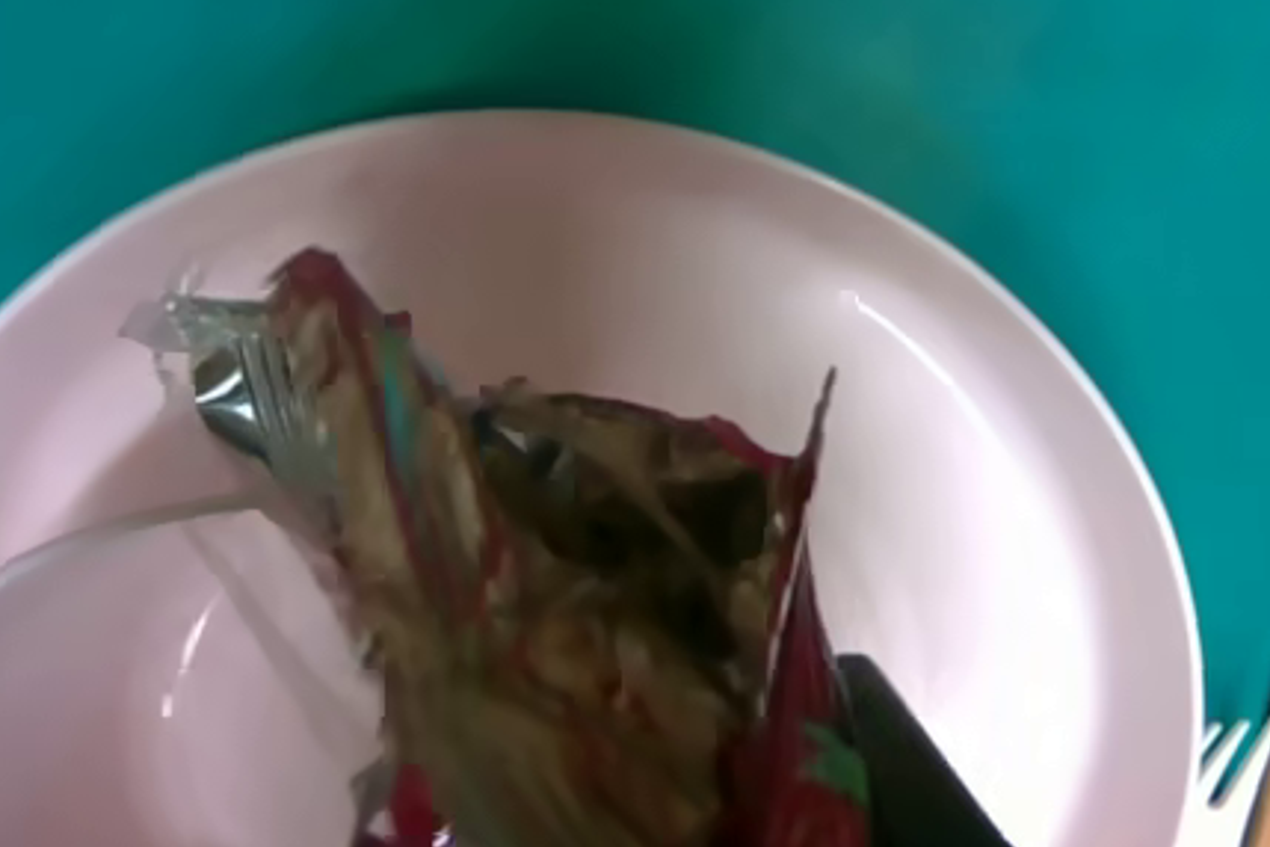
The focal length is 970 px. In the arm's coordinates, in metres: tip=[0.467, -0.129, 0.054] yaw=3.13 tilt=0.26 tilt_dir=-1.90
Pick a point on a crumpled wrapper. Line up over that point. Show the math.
Crumpled wrapper: pixel (560, 590)
Going straight down, the gripper lands at: (731, 500)
Error right in the picture ≈ -0.017 m
Error up in the picture ≈ 0.019 m (measured in the arm's xy plane; from this camera angle, the point appears below the landing spot)
Picture right, in the arm's axes = (cos(yaw), sin(yaw)) = (cos(3.13), sin(3.13)) = (-1.000, 0.012)
Picture up, in the arm's axes = (-sin(yaw), cos(yaw)) = (-0.012, -1.000)
Move = error right × picture right + error up × picture up = -0.017 × (-1.000, 0.012) + 0.019 × (-0.012, -1.000) = (0.017, -0.019) m
Target = tip + move = (0.467, -0.129) + (0.017, -0.019) = (0.484, -0.148) m
Length of the move = √(0.017² + (-0.019)²) = 0.025 m
Already lined up (within 0.02 m)? 0.025 ≥ 0.02, so no
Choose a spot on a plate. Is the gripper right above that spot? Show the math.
Plate: pixel (1002, 499)
Going straight down, the gripper lands at: (731, 500)
Error right in the picture ≈ 0.038 m
Error up in the picture ≈ 0.004 m
Picture right, in the arm's axes = (cos(yaw), sin(yaw)) = (cos(3.13), sin(3.13)) = (-1.000, 0.012)
Picture up, in the arm's axes = (-sin(yaw), cos(yaw)) = (-0.012, -1.000)
Move = error right × picture right + error up × picture up = 0.038 × (-1.000, 0.012) + 0.004 × (-0.012, -1.000) = (-0.038, -0.004) m
Target = tip + move = (0.467, -0.129) + (-0.038, -0.004) = (0.429, -0.133) m
Length of the move = √((-0.038)² + (-0.004)²) = 0.038 m
Lined up (within 0.02 m)? 0.038 ≥ 0.02, so no
